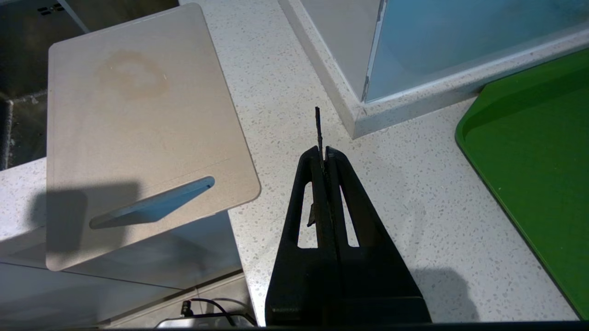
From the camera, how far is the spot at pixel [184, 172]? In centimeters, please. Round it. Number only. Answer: 37
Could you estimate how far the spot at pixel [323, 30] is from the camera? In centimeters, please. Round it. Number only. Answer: 38
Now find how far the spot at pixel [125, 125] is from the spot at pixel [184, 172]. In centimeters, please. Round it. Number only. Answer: 12
